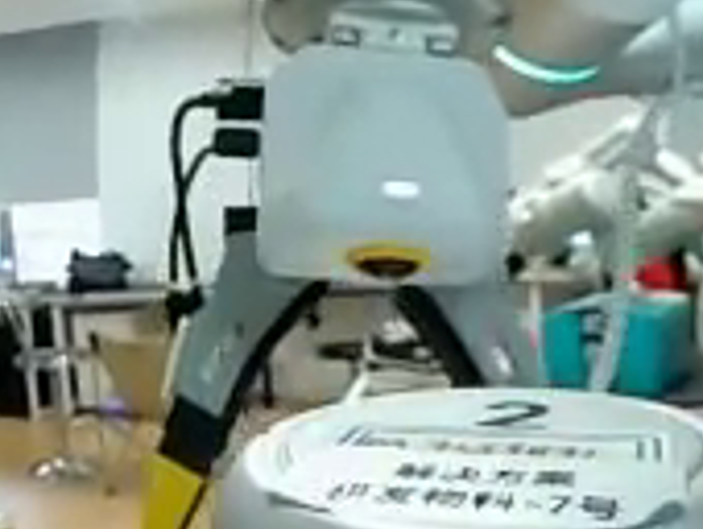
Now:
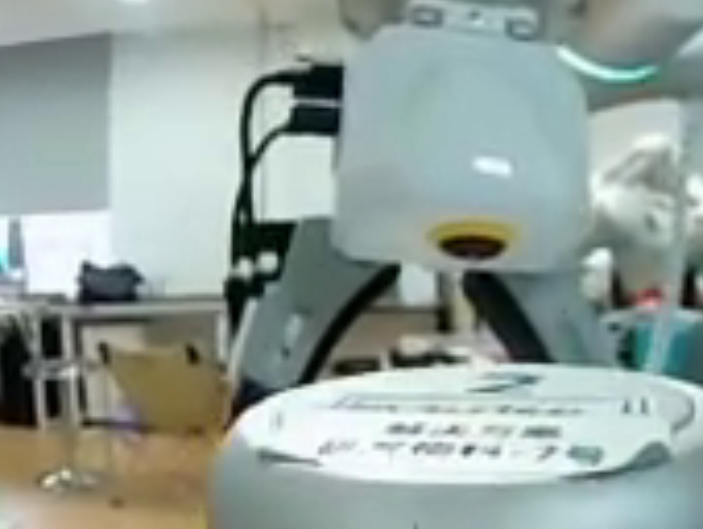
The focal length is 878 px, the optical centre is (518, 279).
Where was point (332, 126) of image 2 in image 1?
[253, 148]
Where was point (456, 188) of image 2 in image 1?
[366, 213]
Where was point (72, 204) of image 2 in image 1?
[61, 193]
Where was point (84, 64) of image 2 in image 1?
[71, 52]
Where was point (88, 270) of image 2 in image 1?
[78, 259]
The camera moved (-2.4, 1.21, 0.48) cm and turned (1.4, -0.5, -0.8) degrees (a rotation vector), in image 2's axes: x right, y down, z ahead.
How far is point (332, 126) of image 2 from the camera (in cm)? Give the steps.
Same point in image 1: (253, 148)
Lens distortion: too large to triangulate
Estimated depth ≈ 29.6 cm
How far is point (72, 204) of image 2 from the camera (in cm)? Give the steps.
Same point in image 1: (61, 193)
Lens distortion: too large to triangulate
Estimated depth ≈ 486.0 cm
